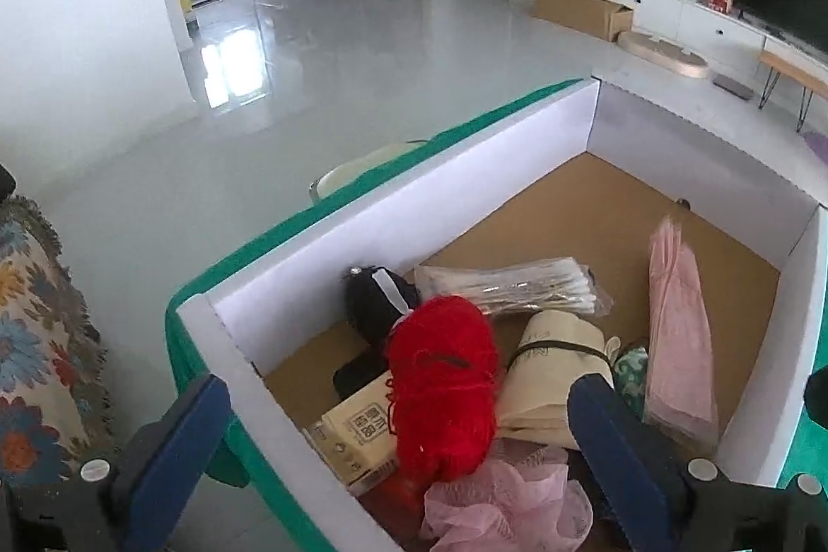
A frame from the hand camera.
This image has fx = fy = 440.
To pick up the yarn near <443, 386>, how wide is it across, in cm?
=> Around 6.0cm
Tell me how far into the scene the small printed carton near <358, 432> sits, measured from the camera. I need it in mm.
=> Around 257mm
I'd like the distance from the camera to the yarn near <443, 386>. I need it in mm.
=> Around 229mm
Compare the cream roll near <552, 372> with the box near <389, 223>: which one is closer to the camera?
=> The cream roll
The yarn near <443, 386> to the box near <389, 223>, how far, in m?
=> Around 0.145m
